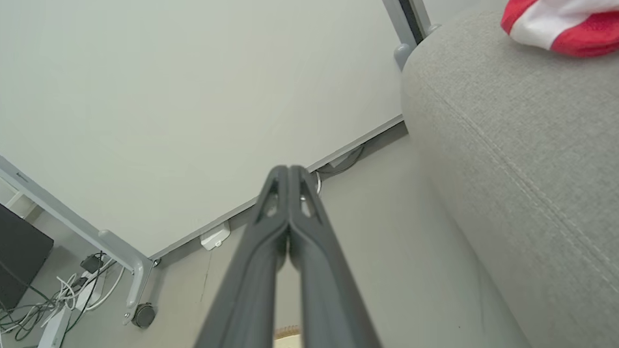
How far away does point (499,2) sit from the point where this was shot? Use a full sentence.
In this image, the depth of point (499,2) is roughly 0.384 m.
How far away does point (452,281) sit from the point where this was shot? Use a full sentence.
In this image, the depth of point (452,281) is roughly 0.557 m.
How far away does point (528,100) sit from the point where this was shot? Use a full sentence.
In this image, the depth of point (528,100) is roughly 0.260 m.
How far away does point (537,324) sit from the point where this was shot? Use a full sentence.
In this image, the depth of point (537,324) is roughly 0.249 m.
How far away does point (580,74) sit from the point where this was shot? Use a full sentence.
In this image, the depth of point (580,74) is roughly 0.239 m.
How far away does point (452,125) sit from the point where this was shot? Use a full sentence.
In this image, the depth of point (452,125) is roughly 0.330 m.
